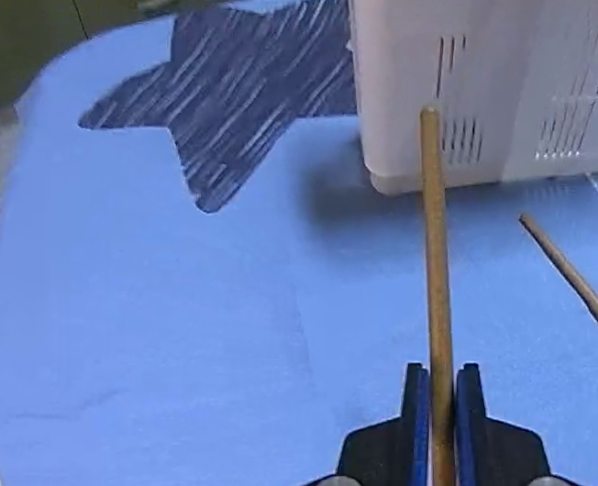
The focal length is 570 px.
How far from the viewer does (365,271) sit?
0.846 feet

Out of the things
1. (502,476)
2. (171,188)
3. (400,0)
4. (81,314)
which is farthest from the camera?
(171,188)

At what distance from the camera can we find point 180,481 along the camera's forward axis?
0.702 feet

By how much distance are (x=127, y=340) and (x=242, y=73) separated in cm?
18.9

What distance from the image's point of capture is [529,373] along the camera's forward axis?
216mm

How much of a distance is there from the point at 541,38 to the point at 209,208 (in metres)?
0.182

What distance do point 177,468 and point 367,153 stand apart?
0.164 meters

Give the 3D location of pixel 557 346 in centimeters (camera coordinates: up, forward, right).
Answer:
(-4.5, 22.1, 10.9)

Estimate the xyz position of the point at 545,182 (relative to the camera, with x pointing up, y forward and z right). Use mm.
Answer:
(32, 273, 127)

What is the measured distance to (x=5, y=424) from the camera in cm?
24.0

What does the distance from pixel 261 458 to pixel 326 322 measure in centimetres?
6.6

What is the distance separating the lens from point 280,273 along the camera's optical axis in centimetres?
26.4

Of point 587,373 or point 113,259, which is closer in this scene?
point 587,373

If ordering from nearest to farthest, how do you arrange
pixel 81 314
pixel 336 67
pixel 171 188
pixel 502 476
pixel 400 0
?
pixel 502 476
pixel 400 0
pixel 81 314
pixel 171 188
pixel 336 67

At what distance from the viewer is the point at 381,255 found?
262mm

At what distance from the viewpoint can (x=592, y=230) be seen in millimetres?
252

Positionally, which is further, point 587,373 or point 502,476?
point 587,373

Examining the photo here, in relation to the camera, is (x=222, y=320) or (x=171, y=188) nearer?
(x=222, y=320)

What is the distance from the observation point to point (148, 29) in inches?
16.24

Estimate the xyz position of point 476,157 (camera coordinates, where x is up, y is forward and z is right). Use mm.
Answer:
(41, 258, 84)

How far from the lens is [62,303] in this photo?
0.274 m

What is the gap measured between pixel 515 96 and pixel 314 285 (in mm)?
123

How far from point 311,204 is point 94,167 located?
5.62 inches
